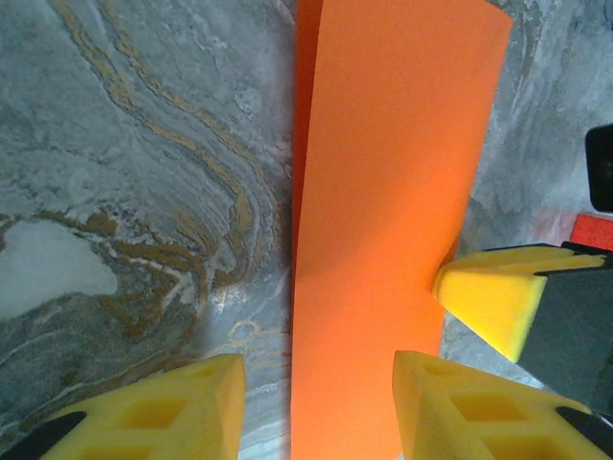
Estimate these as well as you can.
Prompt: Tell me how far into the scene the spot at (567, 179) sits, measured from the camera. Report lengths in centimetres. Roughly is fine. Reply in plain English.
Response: Looks like 26 cm.

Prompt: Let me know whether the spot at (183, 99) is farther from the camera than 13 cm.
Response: No.

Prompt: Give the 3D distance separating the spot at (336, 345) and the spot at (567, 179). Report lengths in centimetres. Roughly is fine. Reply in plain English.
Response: Just about 23 cm.

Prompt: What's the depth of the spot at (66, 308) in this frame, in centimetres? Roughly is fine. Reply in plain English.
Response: Roughly 7 cm from the viewpoint.

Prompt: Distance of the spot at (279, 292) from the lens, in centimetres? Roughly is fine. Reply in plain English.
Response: 11 cm from the camera.

